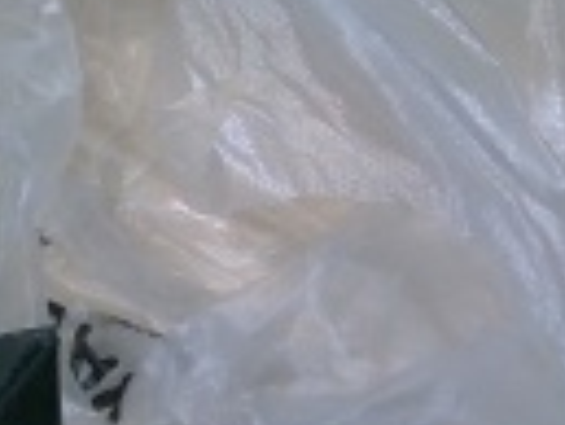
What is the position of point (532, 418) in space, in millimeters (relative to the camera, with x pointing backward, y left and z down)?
(-168, -45, 37)

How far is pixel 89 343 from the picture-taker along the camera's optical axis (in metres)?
0.187

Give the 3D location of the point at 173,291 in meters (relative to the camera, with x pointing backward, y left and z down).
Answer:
(-0.204, 0.023, 0.017)

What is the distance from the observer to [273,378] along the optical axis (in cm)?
18.3

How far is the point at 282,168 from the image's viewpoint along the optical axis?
0.707 feet

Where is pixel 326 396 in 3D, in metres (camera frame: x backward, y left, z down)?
(-0.177, -0.008, 0.035)

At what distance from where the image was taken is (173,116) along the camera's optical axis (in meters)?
0.228

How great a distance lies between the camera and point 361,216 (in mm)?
205

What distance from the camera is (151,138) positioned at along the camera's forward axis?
228 millimetres

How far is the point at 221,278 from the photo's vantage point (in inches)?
8.21

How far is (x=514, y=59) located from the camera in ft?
0.715

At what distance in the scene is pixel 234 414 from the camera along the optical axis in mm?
176
